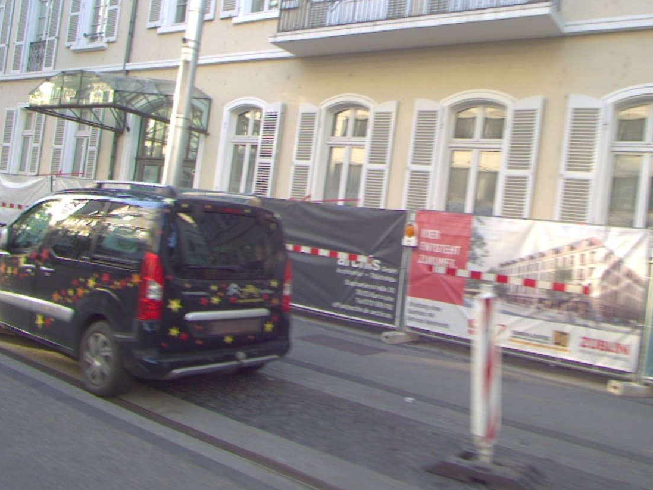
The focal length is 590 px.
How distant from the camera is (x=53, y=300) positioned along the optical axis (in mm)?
5885

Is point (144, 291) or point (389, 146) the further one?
point (389, 146)

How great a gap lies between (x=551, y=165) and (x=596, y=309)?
90.3 inches

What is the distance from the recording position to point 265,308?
18.8 feet

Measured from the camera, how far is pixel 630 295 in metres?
7.01

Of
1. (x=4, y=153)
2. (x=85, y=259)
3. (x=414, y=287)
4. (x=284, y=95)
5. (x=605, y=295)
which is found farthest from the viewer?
(x=4, y=153)

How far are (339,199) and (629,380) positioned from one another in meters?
5.90

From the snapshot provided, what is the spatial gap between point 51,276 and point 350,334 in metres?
4.43

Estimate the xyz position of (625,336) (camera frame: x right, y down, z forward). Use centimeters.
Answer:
(377, 112, 700)

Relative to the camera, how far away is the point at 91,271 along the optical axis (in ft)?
18.0

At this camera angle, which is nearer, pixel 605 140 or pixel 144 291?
pixel 144 291

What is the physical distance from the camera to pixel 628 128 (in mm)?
7995

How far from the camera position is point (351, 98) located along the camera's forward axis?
36.0ft

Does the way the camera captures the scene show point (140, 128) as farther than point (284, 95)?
Yes

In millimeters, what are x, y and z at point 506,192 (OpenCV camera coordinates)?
(2795, -788, 8824)

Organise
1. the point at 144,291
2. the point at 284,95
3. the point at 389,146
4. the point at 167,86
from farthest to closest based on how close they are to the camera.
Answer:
the point at 167,86 > the point at 284,95 > the point at 389,146 > the point at 144,291

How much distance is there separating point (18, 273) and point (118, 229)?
1.67 meters

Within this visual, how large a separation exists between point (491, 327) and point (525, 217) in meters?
5.02

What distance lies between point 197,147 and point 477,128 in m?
7.06

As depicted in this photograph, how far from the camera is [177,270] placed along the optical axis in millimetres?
5185

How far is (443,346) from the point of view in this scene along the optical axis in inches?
344

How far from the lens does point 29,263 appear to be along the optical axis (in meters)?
6.38

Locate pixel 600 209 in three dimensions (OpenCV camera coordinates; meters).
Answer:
(3.93, -0.49, 7.99)
